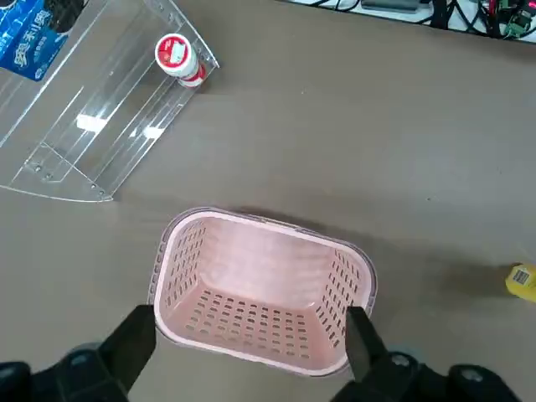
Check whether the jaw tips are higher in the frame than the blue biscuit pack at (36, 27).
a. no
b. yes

a.

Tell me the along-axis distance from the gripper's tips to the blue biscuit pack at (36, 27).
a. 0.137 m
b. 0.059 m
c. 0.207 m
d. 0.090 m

c.

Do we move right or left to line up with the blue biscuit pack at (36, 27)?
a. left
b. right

a.

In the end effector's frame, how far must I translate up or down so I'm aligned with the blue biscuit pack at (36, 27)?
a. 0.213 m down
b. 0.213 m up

b.

